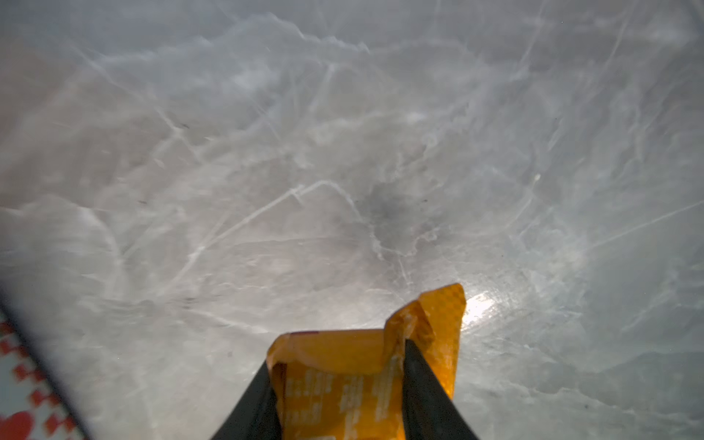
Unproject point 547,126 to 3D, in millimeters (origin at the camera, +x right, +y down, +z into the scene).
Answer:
(114, -45, 138)

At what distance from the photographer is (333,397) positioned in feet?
0.234

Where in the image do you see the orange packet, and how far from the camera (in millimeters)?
(361, 380), 73 millimeters

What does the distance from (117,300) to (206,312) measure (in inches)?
3.07

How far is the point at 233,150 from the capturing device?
169mm

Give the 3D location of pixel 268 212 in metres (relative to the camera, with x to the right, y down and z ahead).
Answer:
(-0.051, -0.001, 0.168)

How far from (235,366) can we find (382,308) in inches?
4.57

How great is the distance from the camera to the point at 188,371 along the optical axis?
0.616 ft

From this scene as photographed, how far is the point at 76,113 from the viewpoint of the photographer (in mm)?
188

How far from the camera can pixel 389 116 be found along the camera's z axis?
15.1 centimetres

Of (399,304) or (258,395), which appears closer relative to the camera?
(258,395)

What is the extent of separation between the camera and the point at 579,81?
13.4cm

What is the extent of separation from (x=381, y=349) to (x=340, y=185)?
0.328 ft

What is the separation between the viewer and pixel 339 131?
0.513ft

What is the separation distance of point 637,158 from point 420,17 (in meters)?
0.138

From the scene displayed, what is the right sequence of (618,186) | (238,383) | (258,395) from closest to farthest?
(258,395) < (618,186) < (238,383)

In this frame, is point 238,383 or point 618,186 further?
point 238,383

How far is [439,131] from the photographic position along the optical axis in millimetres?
147
